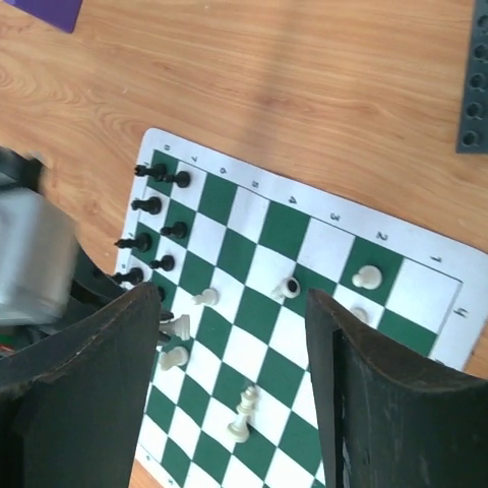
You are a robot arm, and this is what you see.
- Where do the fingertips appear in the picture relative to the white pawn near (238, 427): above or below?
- above
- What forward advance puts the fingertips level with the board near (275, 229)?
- ~146 millimetres
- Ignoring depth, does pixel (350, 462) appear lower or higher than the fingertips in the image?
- lower
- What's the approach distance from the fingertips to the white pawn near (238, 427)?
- ~31 millimetres
